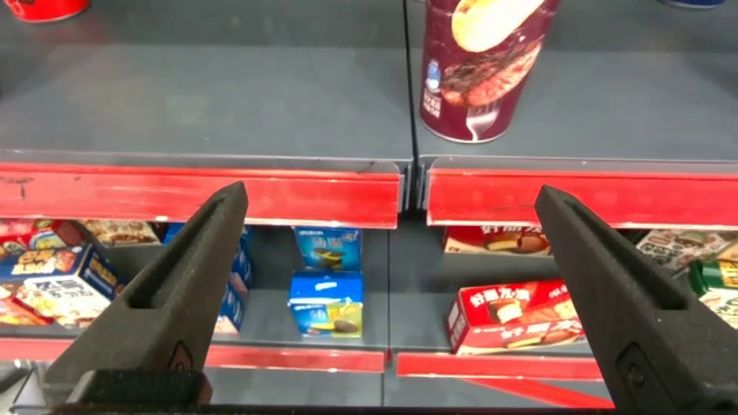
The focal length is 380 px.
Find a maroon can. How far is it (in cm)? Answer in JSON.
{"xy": [477, 63], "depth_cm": 20.6}
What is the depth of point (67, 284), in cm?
48.2
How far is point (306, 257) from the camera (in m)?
0.605
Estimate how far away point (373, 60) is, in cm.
31.5
